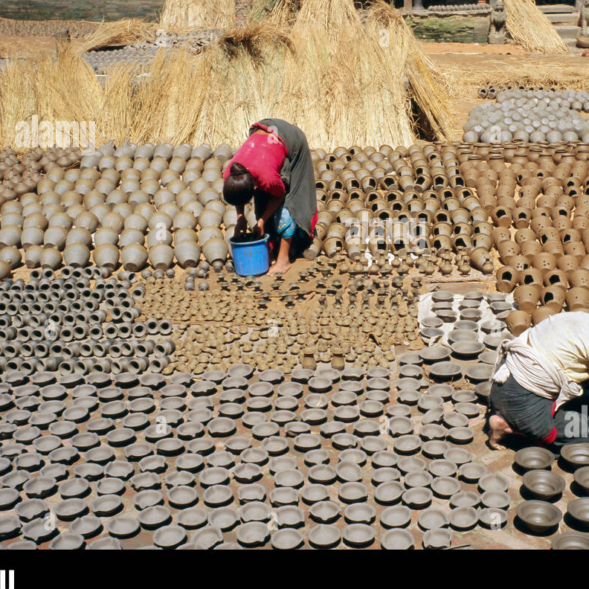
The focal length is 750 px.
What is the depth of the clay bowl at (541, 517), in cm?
374.2
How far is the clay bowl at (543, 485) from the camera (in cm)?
393.0
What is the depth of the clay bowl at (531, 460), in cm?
418.8
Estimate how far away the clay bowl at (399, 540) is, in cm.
367.8
